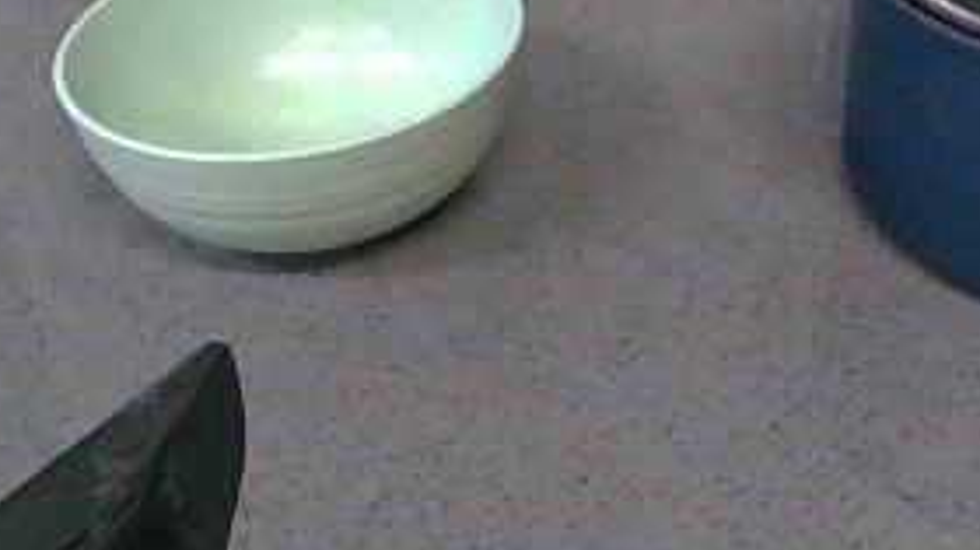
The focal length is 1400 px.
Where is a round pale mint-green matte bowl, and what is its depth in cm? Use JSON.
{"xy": [288, 89], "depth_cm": 46.4}
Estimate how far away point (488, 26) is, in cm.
43.8
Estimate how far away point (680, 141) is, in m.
0.459
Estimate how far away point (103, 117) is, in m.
0.395
